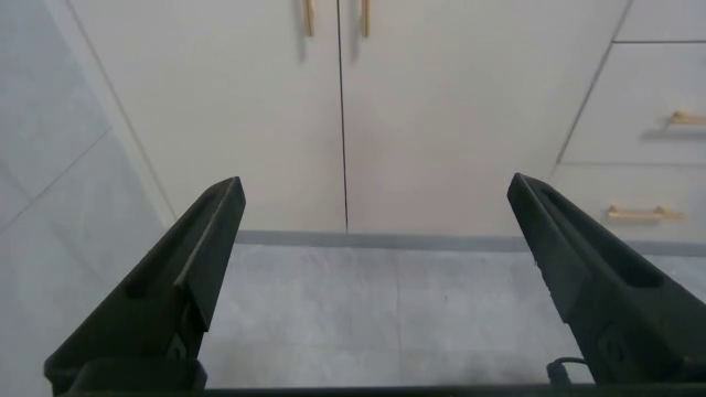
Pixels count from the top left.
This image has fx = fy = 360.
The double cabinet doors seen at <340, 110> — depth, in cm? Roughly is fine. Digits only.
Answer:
65
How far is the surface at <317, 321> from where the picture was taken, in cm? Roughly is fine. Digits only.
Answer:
85
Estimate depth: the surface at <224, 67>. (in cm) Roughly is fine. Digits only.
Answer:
60
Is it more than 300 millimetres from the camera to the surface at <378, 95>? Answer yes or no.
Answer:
Yes
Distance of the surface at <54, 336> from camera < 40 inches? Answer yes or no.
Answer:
Yes
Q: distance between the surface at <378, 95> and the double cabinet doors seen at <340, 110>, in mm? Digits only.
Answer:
75
